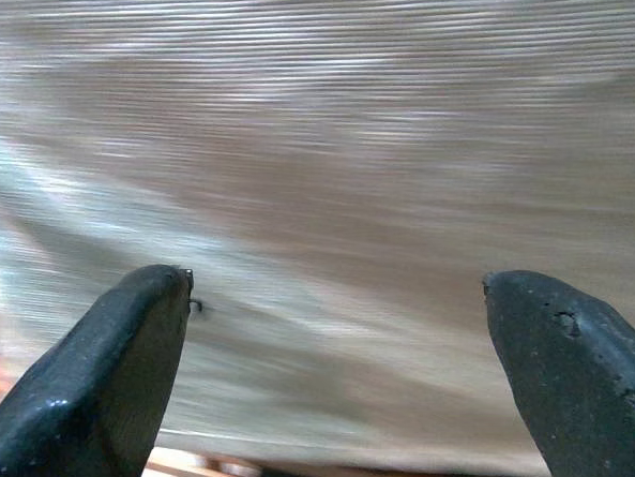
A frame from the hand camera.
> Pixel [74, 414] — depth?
5.4cm
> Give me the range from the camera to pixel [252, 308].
21.4cm
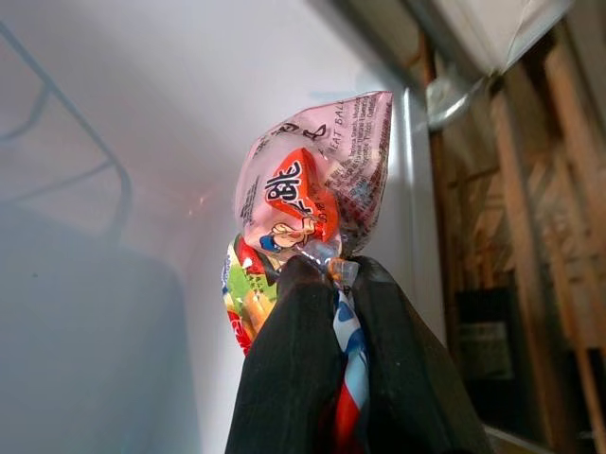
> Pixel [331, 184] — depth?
9.7cm
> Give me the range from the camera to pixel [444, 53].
18.5cm
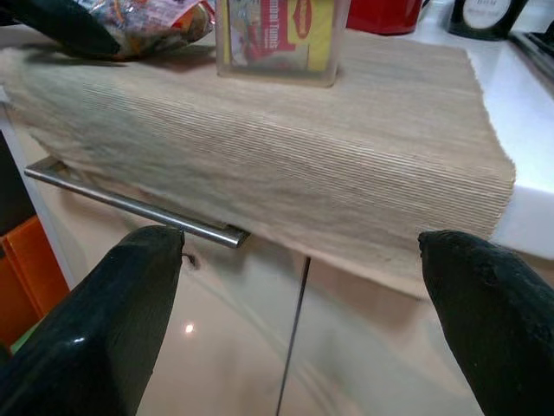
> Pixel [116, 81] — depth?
21.4cm
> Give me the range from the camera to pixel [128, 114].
20.7cm
